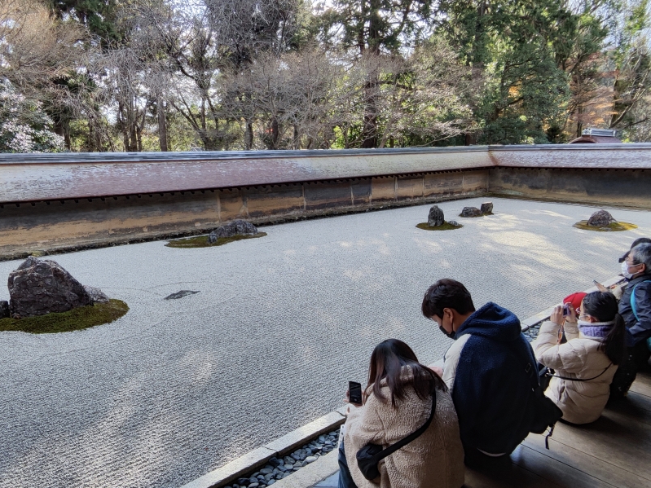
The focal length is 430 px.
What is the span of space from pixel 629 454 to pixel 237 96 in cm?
1493

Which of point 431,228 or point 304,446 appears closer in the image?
point 304,446

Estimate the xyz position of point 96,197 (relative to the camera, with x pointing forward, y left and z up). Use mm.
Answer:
(8282, 4569, 917)

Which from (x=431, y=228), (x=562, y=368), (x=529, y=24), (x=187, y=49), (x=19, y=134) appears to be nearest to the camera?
(x=562, y=368)

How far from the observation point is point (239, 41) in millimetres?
15202

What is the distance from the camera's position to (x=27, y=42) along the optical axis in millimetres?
10213

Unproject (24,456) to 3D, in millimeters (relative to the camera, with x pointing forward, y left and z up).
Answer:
(2420, 1859, -1310)

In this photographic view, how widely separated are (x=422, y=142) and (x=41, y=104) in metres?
13.6

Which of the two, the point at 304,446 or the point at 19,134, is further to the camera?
the point at 19,134

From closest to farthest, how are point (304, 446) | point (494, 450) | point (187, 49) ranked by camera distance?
point (494, 450)
point (304, 446)
point (187, 49)

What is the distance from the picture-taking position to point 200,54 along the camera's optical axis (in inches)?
595

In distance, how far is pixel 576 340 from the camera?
2.13m

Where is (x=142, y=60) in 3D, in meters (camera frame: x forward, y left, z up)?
(14.20, 6.10, 6.03)

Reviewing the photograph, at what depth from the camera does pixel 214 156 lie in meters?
10.6

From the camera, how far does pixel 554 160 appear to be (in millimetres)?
13898

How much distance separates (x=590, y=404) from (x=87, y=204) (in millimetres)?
8870

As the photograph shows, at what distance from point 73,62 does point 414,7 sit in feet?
40.2

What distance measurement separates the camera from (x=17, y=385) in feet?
10.7

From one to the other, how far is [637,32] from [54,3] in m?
25.0

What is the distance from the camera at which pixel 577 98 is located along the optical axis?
71.3 ft

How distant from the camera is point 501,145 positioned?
16398 mm

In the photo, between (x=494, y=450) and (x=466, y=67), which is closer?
(x=494, y=450)

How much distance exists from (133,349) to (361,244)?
5154mm
